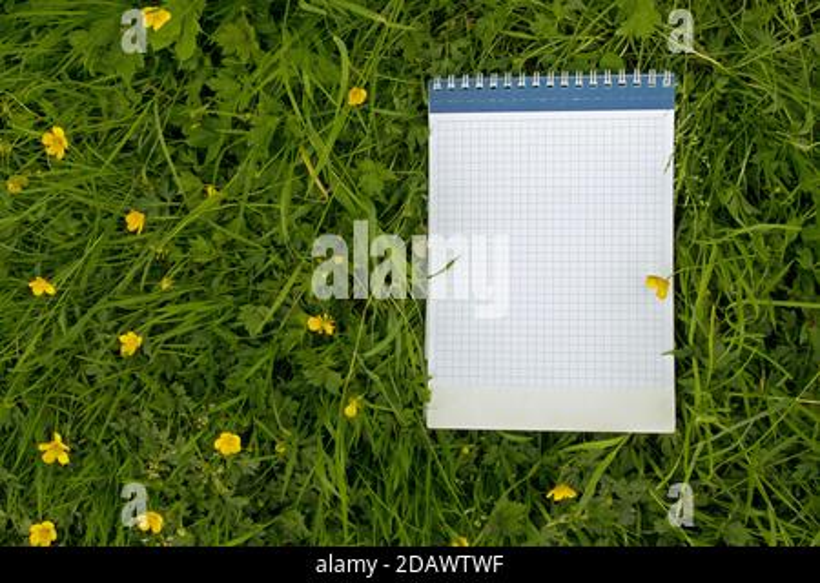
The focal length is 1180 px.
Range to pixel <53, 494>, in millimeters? 702 millimeters
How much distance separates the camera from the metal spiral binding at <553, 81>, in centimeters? 69.5 centimeters
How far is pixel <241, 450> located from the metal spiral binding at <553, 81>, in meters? 0.285 meters
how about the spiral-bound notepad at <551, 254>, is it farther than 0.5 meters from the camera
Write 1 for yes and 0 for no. 1
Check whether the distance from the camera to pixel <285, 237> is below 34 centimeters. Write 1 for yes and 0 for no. 0
